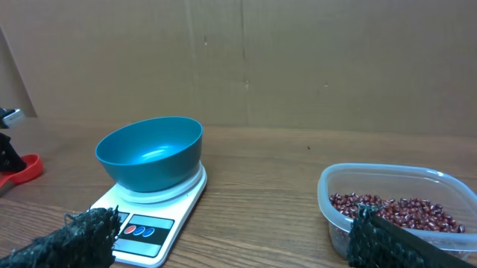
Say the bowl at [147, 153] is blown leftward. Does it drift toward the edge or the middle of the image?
The edge.
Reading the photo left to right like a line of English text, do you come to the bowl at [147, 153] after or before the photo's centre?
Before.
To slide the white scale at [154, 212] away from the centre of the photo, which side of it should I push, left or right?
Right.
